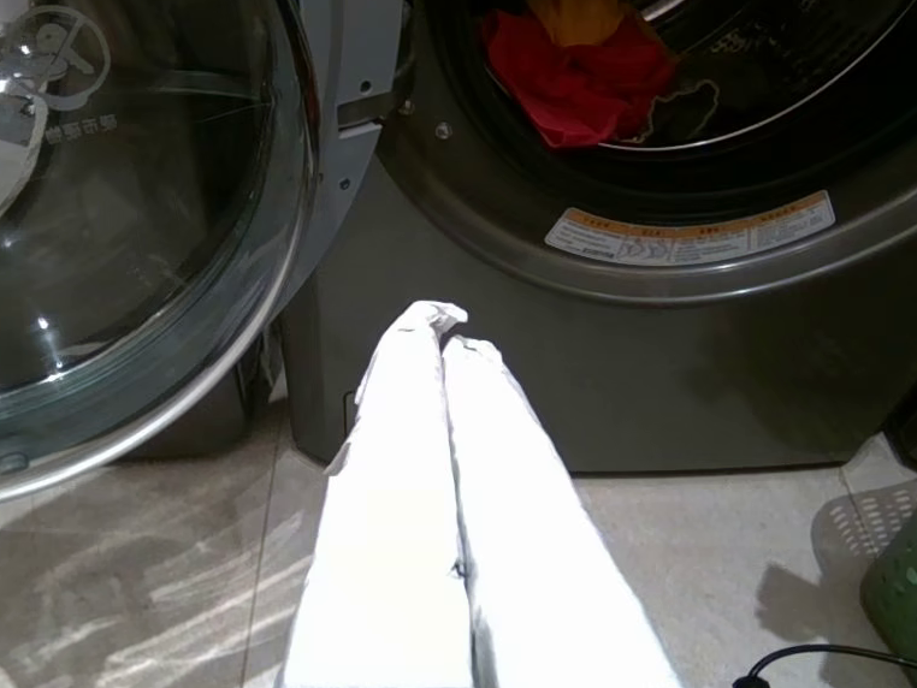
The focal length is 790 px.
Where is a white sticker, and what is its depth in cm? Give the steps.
Position in the image: (610, 241)
Edge pixels: (545, 242), (835, 223)
Size in pixels = √((835 − 545)² + (242 − 223)²) = 291 px
Physical size ≈ 23.6 cm
Depth = focal length × physical size / size in pixels = 790 × 23.6 / 291 = 64.1 cm
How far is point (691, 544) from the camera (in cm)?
83.4
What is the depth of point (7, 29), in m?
0.38
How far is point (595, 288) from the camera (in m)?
0.67
